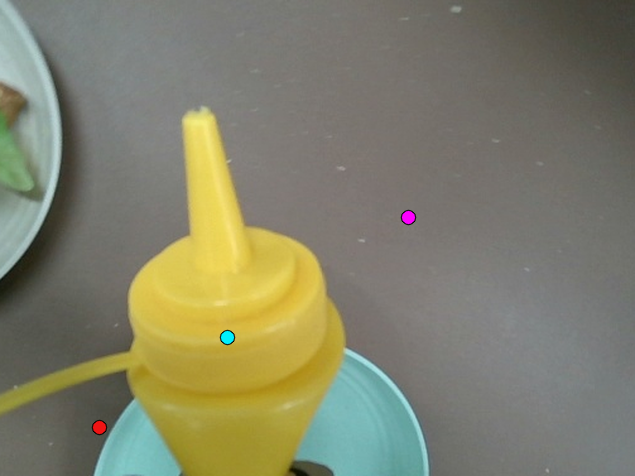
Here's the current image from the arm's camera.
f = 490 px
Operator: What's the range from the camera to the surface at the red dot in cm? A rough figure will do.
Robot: 28 centimetres.
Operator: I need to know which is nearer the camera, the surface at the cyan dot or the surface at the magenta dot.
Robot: The surface at the cyan dot is closest.
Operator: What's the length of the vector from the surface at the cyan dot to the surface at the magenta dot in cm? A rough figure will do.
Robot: Approximately 25 centimetres.
